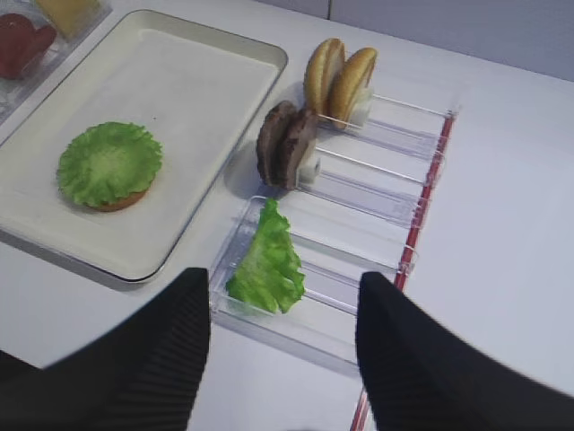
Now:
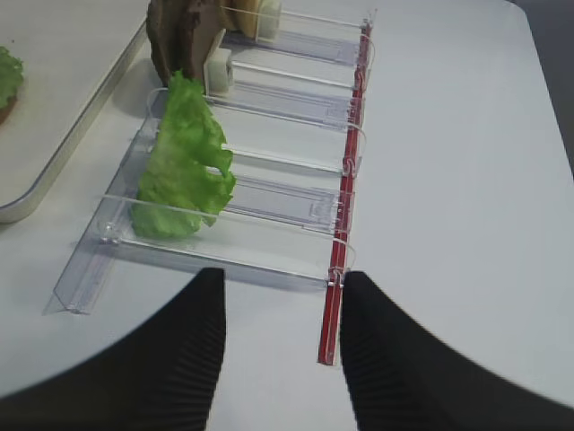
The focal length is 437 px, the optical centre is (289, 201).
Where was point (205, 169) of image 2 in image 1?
[284, 279]
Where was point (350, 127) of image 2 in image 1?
[412, 227]
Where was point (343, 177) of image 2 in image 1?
[398, 274]
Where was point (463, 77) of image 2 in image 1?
[533, 183]
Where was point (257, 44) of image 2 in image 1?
[346, 132]
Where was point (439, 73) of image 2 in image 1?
[509, 175]
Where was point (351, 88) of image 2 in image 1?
[422, 184]
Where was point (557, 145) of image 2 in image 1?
out of view
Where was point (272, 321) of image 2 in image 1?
[319, 397]
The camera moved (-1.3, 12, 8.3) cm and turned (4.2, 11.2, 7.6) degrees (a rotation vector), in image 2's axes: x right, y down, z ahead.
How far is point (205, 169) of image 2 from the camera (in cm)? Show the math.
Same point in image 1: (284, 279)
Lens distortion: small
Corrected for the turn = (284, 279) rotated by (-4.2, -11.2, -7.6) degrees = (210, 320)
Disparity in y = 320 − 169 = 151 px
Pixels from centre = 320 − 201 = 119 px
Depth = (focal length × move down − pixels from centre × move ahead) ÷ disparity = (437 × 12 − 119 × 8.3) ÷ 151 = (5244 − 987.7) ÷ 151 = 4256.3 ÷ 151 = 28.2 cm
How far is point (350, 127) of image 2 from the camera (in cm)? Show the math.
Same point in image 1: (412, 227)
Lens distortion: small
Corrected for the turn = (412, 227) rotated by (-4.2, -11.2, -7.6) degrees = (329, 247)
Disparity in y = 247 − 127 = 120 px
Pixels from centre = 247 − 201 = 46 px
Depth = (focal length × move down − pixels from centre × move ahead) ÷ disparity = (437 × 12 − 46 × 8.3) ÷ 120 = (5244 − 381.8) ÷ 120 = 4862.2 ÷ 120 = 40.5 cm
